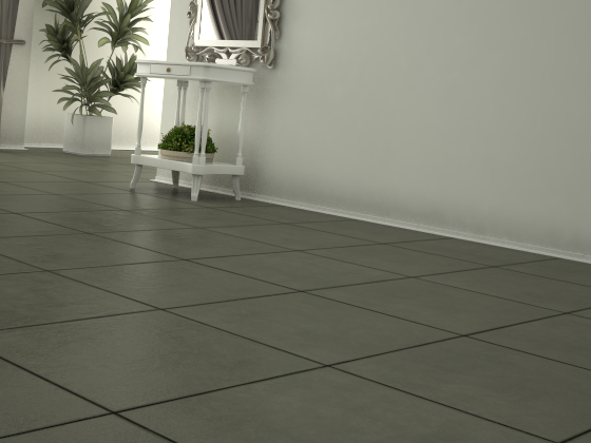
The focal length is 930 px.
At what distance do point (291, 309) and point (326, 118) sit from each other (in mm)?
2725

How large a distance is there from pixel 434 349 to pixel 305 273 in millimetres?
988

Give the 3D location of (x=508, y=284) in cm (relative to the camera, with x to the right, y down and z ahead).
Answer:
(80, 23, 356)

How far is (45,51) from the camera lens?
8272mm

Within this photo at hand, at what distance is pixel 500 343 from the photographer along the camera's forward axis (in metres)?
2.61

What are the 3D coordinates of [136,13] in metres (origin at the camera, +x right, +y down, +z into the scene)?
(-1.47, -1.93, 8.48)

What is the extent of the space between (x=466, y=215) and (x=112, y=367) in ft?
9.88

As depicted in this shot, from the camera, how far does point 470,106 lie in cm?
472

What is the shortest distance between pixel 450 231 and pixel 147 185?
7.17ft

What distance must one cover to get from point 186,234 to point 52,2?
4.67 meters

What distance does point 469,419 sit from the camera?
194 cm

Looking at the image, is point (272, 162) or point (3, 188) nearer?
point (3, 188)

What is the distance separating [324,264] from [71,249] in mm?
961

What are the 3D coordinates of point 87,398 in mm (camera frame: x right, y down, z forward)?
(-405, 342, 1842)

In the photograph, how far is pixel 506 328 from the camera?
2.80 meters

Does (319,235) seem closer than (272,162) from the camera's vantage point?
Yes

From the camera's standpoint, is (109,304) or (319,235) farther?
(319,235)

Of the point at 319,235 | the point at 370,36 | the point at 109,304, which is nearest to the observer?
the point at 109,304

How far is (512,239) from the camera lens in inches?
181

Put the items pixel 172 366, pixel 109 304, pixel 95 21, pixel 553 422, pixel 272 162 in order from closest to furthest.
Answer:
pixel 553 422
pixel 172 366
pixel 109 304
pixel 272 162
pixel 95 21

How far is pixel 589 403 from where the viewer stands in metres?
2.12

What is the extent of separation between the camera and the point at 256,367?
2159 millimetres

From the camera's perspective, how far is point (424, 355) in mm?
2400
